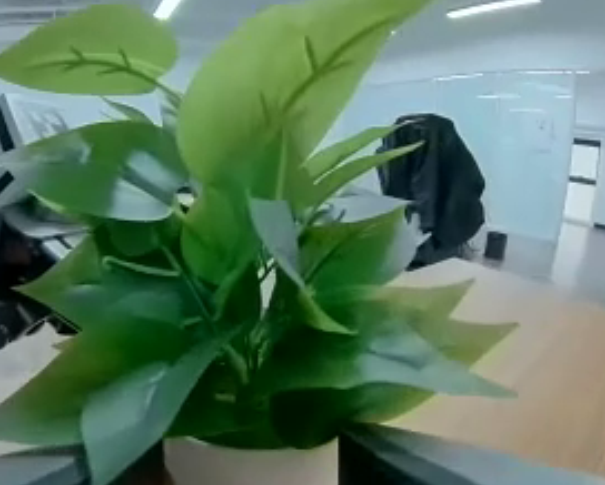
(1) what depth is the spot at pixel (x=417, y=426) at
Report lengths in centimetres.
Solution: 24.2
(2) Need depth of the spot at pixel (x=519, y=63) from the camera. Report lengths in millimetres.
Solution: 4142
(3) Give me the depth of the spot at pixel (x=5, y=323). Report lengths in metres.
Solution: 0.165
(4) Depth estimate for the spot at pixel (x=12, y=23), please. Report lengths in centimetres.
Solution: 287.9
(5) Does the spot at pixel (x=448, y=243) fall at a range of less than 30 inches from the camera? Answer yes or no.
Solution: No
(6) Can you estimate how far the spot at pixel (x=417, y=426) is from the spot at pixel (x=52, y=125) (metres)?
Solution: 0.347
